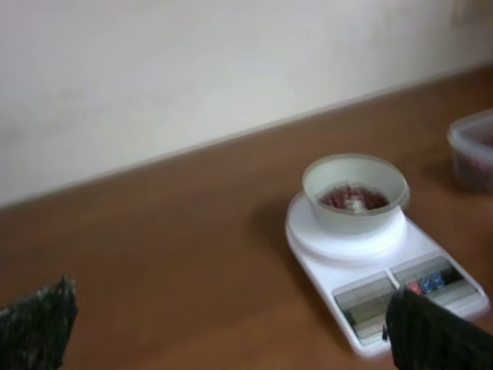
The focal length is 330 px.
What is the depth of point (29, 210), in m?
0.611
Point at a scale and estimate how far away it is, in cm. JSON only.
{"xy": [357, 266], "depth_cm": 37.8}
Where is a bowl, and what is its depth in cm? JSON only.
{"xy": [361, 170], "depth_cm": 44.5}
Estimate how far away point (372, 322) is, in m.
0.330
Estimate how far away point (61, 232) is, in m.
0.544
